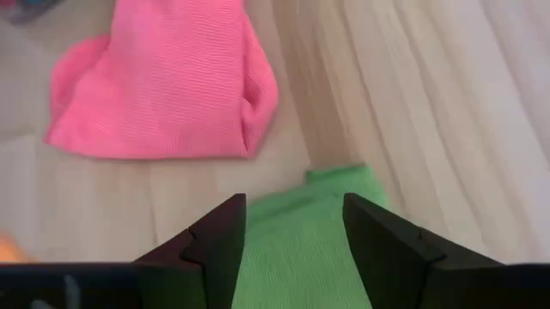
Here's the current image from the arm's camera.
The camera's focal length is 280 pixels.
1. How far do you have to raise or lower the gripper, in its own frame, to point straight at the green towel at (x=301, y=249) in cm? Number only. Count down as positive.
6.0
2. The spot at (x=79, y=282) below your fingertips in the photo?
yes
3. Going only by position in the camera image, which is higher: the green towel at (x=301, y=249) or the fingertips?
the fingertips
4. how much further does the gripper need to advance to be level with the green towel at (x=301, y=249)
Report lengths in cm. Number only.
4.7
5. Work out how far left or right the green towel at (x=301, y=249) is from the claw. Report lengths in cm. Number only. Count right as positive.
0.7
